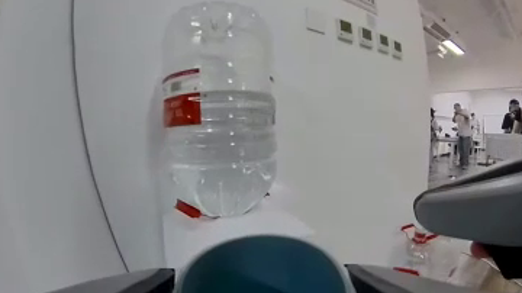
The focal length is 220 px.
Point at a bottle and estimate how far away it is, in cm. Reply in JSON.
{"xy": [219, 106], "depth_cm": 38.9}
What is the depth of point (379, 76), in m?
0.955
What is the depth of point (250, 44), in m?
0.413
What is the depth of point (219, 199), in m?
0.432
